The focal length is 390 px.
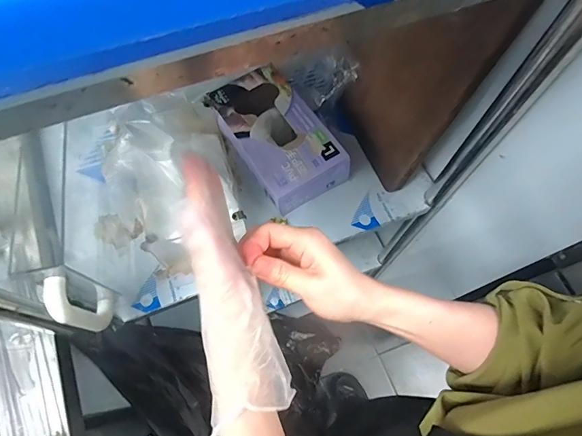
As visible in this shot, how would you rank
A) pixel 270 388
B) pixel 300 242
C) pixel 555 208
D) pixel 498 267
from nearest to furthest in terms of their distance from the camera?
pixel 270 388 < pixel 300 242 < pixel 555 208 < pixel 498 267

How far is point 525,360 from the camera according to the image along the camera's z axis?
0.33m

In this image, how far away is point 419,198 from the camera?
0.63 metres

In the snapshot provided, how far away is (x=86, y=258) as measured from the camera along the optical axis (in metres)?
0.58

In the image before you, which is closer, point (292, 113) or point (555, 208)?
point (555, 208)

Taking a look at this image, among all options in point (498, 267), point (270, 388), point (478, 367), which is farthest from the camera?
point (498, 267)

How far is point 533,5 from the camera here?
35.4cm

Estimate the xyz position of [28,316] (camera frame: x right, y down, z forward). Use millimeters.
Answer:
(-285, 106, 416)

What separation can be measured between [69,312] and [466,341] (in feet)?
1.28

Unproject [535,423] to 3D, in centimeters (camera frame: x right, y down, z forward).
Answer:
(15.3, 12.8, 25.2)

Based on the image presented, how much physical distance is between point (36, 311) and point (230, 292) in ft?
0.98

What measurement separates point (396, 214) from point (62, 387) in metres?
0.52

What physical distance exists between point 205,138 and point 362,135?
25.8 cm

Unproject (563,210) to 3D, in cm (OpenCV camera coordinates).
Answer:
(28.8, -0.8, 42.6)

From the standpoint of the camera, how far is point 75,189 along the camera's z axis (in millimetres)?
638

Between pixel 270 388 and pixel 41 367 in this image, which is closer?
pixel 270 388

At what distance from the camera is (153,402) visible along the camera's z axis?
27.79 inches

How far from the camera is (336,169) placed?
1.949 ft

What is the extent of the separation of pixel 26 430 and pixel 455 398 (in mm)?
477

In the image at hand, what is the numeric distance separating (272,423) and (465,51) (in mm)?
395

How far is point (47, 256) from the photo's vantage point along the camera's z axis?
56.4 centimetres

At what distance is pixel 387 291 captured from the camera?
1.039ft

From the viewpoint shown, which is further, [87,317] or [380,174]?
[380,174]
